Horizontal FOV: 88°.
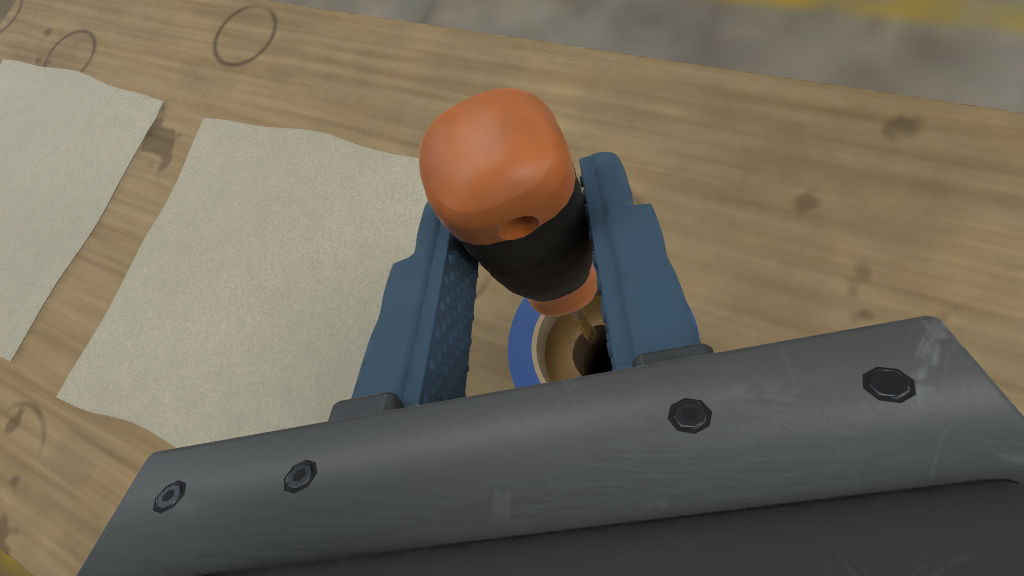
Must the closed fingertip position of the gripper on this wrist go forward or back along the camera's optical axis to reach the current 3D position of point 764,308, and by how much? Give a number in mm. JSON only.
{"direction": "forward", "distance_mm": 281}

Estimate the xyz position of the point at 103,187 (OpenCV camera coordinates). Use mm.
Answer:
(-514, -126, 674)

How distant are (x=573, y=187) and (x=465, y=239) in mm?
26

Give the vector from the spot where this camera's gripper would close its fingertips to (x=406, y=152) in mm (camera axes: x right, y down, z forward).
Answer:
(-117, -120, 418)

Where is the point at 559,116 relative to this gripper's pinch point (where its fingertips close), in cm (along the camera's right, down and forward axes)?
(4.3, -14.7, 38.3)

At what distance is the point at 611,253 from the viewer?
10.9 cm

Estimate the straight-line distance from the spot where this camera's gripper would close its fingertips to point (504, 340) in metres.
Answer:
0.34

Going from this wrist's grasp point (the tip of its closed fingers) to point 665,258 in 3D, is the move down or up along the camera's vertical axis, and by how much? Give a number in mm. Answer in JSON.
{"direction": "down", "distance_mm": 18}

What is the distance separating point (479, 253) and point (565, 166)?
0.03 meters

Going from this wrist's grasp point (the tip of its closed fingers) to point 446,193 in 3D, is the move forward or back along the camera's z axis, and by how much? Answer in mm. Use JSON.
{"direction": "back", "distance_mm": 45}

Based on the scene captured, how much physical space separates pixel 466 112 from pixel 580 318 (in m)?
0.14

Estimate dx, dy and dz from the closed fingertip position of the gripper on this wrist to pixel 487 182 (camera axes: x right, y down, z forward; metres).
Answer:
(-0.009, 0.004, -0.049)

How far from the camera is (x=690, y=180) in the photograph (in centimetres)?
48.1

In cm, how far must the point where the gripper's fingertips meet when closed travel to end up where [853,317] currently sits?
37.2

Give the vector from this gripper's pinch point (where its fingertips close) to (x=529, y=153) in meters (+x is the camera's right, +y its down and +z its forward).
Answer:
(-0.001, -0.002, -0.049)

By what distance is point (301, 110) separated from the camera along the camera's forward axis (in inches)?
24.72

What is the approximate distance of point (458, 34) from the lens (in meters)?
0.60

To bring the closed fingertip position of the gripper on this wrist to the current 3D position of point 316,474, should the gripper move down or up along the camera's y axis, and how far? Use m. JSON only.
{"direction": "down", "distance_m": 0.049}

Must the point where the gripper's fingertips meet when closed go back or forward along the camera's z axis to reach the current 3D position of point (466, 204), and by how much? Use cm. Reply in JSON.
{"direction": "back", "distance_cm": 4.7}

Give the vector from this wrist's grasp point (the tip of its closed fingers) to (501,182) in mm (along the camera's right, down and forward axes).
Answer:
(-6, 4, -49)
